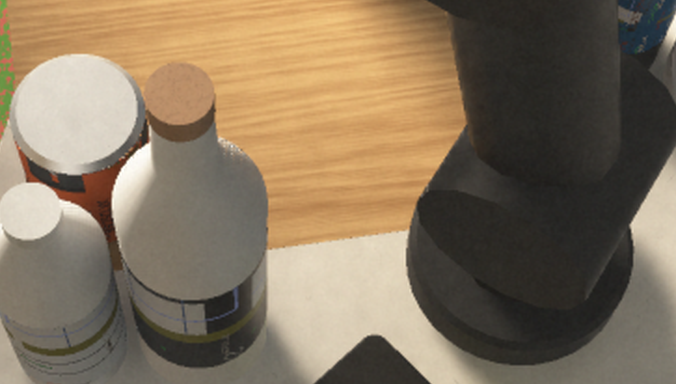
Measured from the camera, is the can @ column 79, row 129 farther than point column 665, row 73? no
Measured from the camera, is point column 637, row 276 farther than the bottle @ column 192, row 237? yes
Measured from the camera, is point column 269, row 127 farther than point column 166, row 122? yes
Compute the depth of point column 107, row 178 in camera coordinates. Report lengths in cm. About 91.7 cm from the camera.
Report the depth value at point column 38, row 329. Report lengths in cm. Roughly 85.7 cm.
